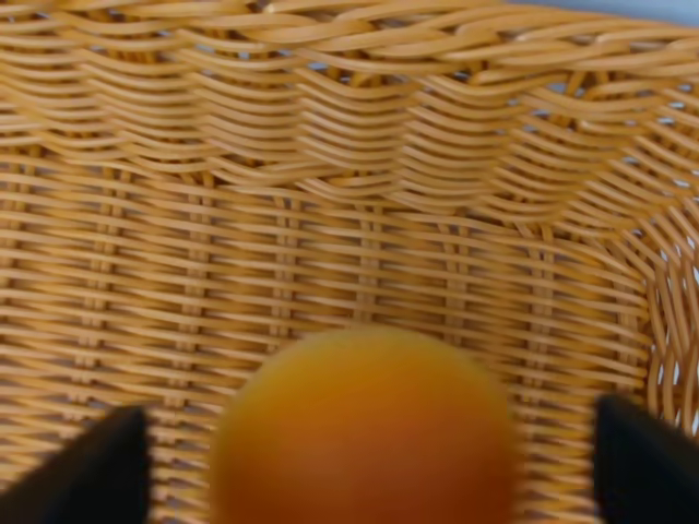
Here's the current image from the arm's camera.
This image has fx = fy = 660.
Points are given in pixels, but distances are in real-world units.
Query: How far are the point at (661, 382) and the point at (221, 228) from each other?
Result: about 5.0 in
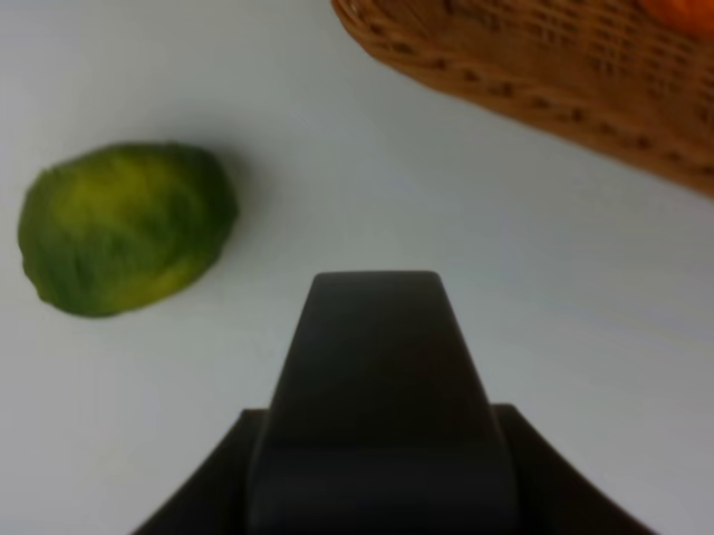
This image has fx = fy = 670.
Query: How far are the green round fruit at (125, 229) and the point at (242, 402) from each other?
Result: about 4.1 in
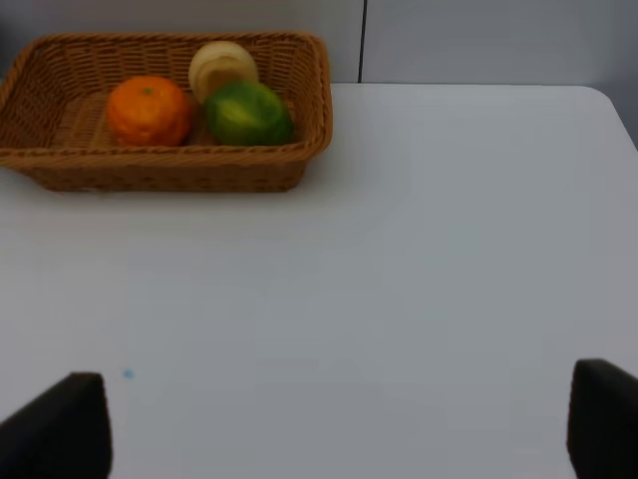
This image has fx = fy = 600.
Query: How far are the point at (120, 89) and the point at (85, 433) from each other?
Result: about 18.7 in
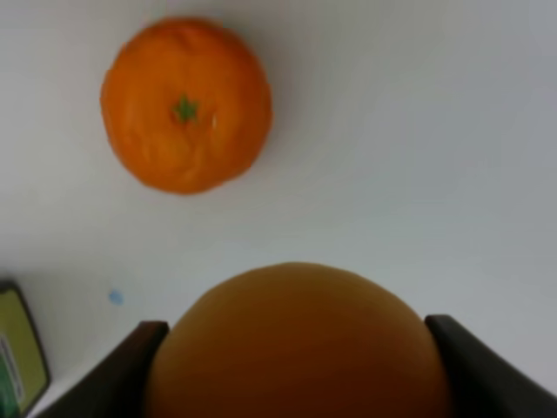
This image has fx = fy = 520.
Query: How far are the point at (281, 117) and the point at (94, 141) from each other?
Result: about 3.8 in
